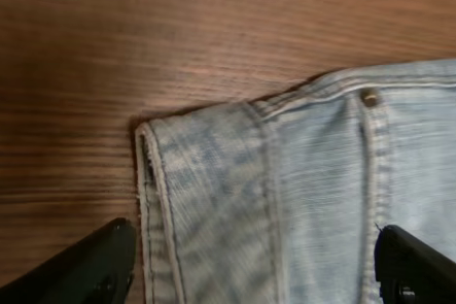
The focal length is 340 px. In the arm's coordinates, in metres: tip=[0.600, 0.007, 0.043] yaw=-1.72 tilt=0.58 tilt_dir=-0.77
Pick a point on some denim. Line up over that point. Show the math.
Denim: at (276, 175)
Going straight down, the gripper lands at: (221, 206)
Offset right in the image ~ 0.023 m
Offset up in the image ~ 0.011 m
Image right, in the arm's axes = (cos(yaw), sin(yaw)) = (cos(-1.72), sin(-1.72)) = (-0.149, -0.989)
Image up, in the arm's axes = (-sin(yaw), cos(yaw)) = (0.989, -0.149)
Move = offset right * image right + offset up * image up = 0.023 * (-0.149, -0.989) + 0.011 * (0.989, -0.149) = (0.007, -0.024) m
New position = tip + move = (0.600, 0.007) + (0.007, -0.024) = (0.607, -0.017) m
Length of the move = sqrt(0.007**2 + (-0.024)**2) = 0.025 m
Lined up to begin with (within 0.02 m)? 0.025 >= 0.02, so no
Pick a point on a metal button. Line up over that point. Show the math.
Metal button: at (367, 94)
Going straight down, the gripper lands at: (221, 206)
Offset right in the image ~ 0.066 m
Offset up in the image ~ 0.046 m
Image right, in the arm's axes = (cos(yaw), sin(yaw)) = (cos(-1.72), sin(-1.72)) = (-0.149, -0.989)
Image up, in the arm's axes = (-sin(yaw), cos(yaw)) = (0.989, -0.149)
Move = offset right * image right + offset up * image up = 0.066 * (-0.149, -0.989) + 0.046 * (0.989, -0.149) = (0.036, -0.072) m
New position = tip + move = (0.600, 0.007) + (0.036, -0.072) = (0.636, -0.065) m
Length of the move = sqrt(0.036**2 + (-0.072)**2) = 0.080 m
Lined up to begin with (within 0.02 m)? 0.080 >= 0.02, so no
